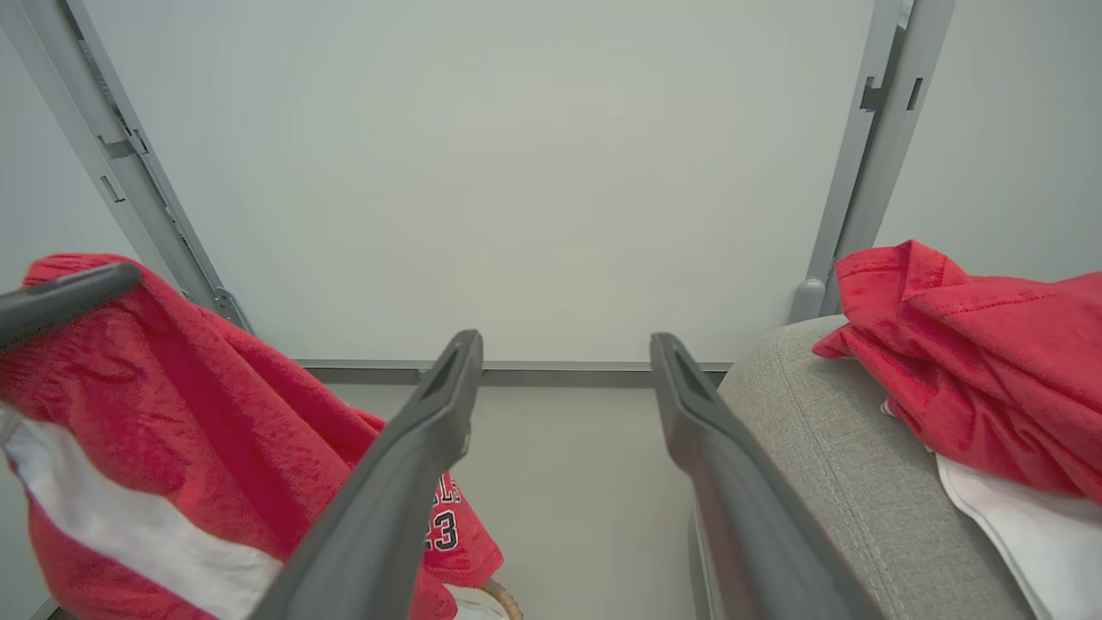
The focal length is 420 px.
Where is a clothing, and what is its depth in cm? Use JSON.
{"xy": [977, 345], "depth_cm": 20.1}
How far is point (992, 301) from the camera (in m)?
0.204
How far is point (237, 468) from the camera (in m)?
0.185
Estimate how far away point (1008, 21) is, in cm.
41.7
